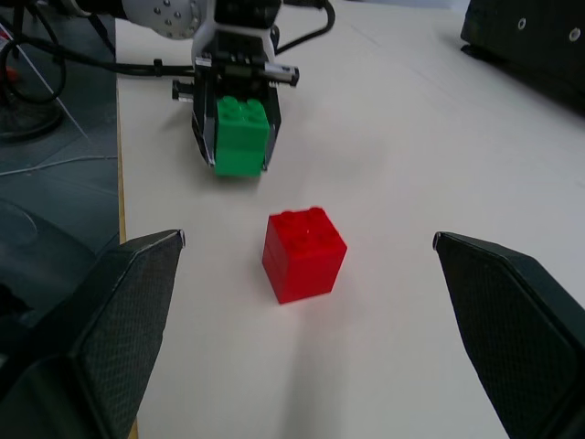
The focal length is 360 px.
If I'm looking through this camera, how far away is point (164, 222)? approx. 8.8 in
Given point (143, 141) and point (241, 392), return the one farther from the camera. point (143, 141)
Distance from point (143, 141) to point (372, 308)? approx. 8.3 in
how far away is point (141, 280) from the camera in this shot approx. 2.9 in
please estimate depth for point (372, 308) approx. 7.8 in
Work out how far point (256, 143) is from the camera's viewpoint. approx. 8.8 in
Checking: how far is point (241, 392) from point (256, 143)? approx. 5.5 in
